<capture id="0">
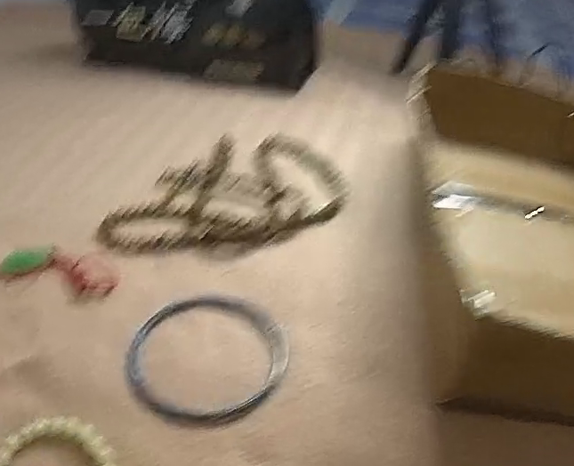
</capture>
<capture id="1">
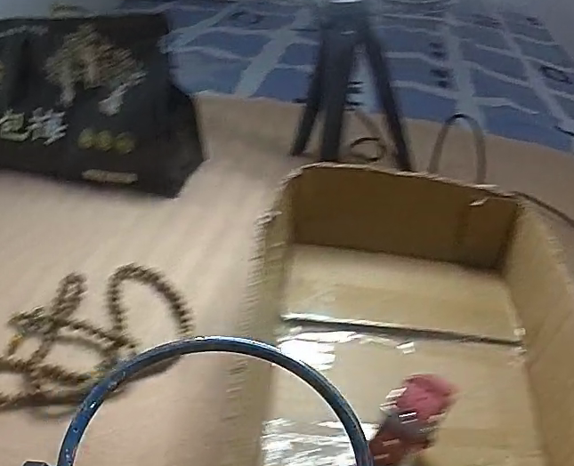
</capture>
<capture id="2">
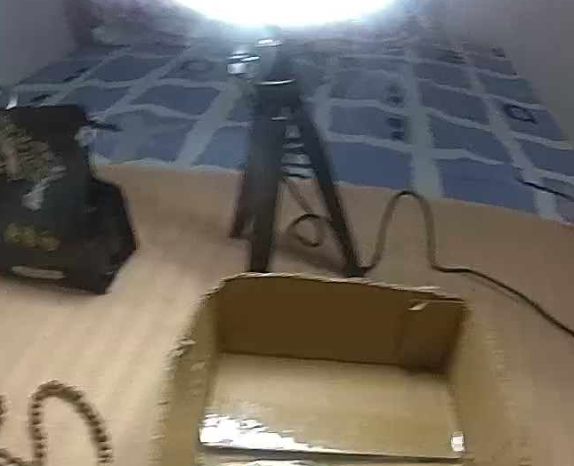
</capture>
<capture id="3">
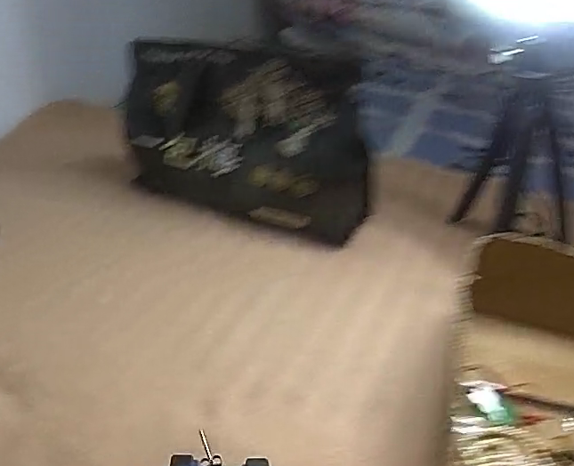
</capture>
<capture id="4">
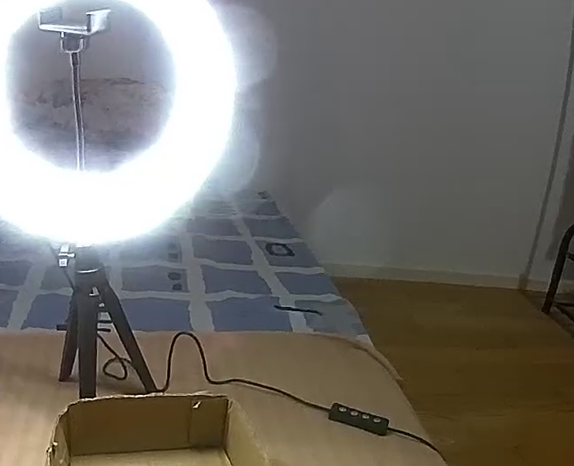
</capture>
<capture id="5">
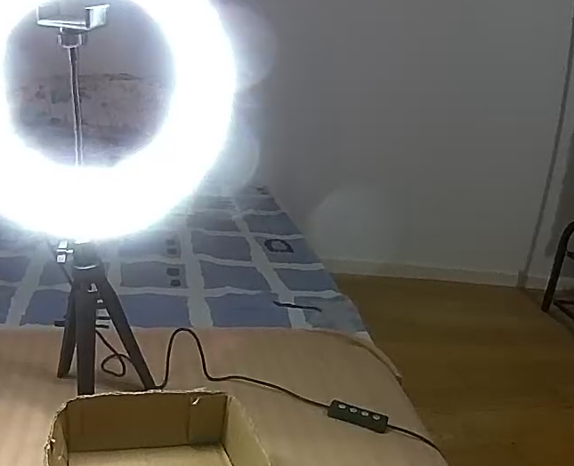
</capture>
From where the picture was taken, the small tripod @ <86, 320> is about 20.1 in away.
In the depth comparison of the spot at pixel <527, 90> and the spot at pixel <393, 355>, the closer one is the spot at pixel <393, 355>.
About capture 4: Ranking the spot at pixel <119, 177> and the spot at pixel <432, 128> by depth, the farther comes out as the spot at pixel <432, 128>.
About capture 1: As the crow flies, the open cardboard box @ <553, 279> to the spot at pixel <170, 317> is 9.4 in.
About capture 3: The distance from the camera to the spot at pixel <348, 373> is 12.7 in.
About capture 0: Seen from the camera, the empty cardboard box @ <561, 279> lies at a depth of 12.0 in.
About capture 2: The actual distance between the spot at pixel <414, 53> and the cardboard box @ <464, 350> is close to 39.2 in.
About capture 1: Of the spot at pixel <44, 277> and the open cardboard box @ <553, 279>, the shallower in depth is the open cardboard box @ <553, 279>.
